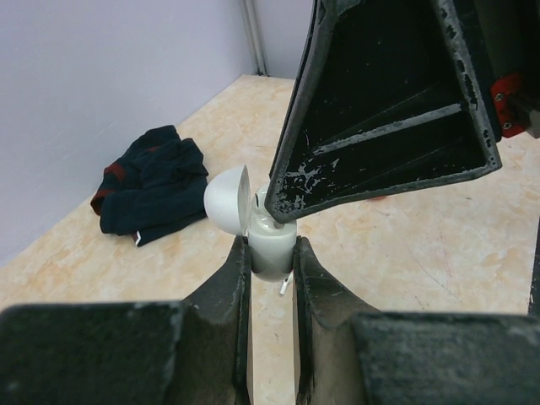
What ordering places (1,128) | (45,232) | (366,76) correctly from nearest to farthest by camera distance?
(366,76)
(1,128)
(45,232)

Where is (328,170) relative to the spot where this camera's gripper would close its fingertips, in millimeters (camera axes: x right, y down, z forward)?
(18, -31, -33)

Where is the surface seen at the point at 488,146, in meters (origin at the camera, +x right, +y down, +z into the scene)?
(0.060, -0.016, 0.091)

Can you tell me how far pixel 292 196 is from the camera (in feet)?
0.407

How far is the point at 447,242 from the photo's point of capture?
42.9cm

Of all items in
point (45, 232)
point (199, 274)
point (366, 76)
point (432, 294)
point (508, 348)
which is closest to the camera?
point (508, 348)

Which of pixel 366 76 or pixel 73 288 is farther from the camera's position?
pixel 73 288

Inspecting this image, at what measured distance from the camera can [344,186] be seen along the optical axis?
11.9 centimetres

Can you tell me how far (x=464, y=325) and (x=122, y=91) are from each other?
0.723 m

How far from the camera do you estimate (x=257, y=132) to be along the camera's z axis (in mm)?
693

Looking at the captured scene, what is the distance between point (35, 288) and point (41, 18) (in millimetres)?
411

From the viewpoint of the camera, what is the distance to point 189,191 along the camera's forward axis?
54.7 cm

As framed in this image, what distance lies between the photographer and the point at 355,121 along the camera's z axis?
0.105m

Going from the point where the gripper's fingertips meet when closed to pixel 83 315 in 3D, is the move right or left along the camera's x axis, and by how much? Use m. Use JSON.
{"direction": "left", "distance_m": 0.021}

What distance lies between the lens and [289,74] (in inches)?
36.64

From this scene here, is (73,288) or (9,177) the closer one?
(73,288)

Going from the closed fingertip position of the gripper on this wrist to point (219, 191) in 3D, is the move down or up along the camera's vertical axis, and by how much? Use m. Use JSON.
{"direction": "up", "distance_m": 0.024}

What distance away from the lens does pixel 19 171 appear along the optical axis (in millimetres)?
532

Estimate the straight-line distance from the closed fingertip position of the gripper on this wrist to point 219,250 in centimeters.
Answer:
35.1

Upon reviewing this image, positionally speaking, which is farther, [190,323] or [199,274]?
[199,274]

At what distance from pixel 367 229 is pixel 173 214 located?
0.295 metres

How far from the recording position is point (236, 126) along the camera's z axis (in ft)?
2.379

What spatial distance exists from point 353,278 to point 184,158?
350mm

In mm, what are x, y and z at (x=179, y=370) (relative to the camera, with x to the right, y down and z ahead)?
(-9, 16, 31)

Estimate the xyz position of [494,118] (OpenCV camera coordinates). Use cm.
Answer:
(6.0, -2.3, 8.9)

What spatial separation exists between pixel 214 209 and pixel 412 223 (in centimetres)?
39.6
